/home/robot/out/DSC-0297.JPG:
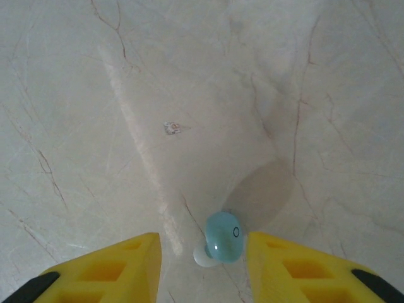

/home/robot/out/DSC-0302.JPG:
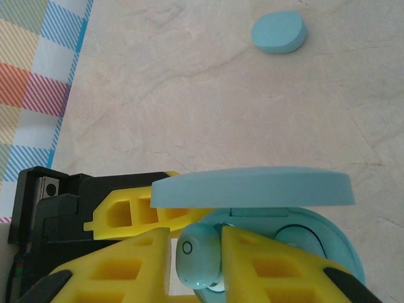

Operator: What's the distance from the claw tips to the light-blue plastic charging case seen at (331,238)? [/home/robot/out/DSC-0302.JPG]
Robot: About 0.043 m.
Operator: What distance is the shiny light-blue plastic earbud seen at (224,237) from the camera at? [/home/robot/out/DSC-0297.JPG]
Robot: About 0.102 m.
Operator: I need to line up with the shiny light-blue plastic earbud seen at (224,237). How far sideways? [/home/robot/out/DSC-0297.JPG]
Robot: Right: 0.009 m.
